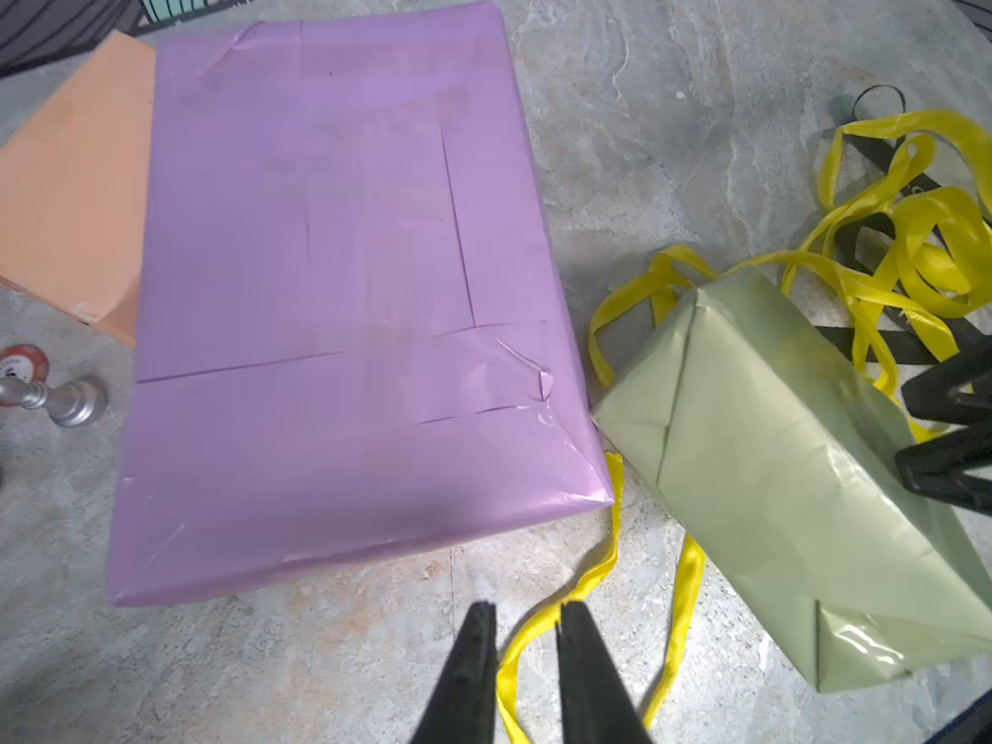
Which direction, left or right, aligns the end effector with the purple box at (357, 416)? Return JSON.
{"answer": "left"}
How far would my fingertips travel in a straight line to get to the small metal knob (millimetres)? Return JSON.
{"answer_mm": 328}
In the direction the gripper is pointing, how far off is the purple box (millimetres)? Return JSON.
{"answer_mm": 68}
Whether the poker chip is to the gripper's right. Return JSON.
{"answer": false}
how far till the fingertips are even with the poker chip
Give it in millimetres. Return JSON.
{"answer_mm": 193}
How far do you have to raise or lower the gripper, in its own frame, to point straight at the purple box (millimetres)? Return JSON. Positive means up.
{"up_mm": 8}
